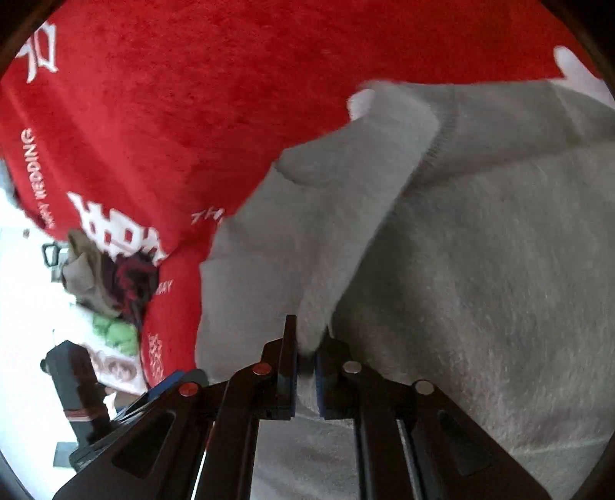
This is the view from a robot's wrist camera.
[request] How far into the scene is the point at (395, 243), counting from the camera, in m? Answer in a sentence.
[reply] The point at (395, 243) sits 0.126 m from the camera.
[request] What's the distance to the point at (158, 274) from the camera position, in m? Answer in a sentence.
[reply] From the look of it, the point at (158, 274) is 0.495 m from the camera.
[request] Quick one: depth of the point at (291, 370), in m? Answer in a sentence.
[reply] The depth of the point at (291, 370) is 0.076 m.
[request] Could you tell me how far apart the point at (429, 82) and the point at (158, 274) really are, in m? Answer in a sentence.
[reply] The estimated distance from the point at (158, 274) to the point at (429, 82) is 0.600 m.
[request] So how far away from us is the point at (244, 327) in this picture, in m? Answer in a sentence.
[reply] Looking through the camera, the point at (244, 327) is about 0.215 m away.
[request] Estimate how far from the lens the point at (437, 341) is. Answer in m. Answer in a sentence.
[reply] Looking through the camera, the point at (437, 341) is about 0.099 m away.
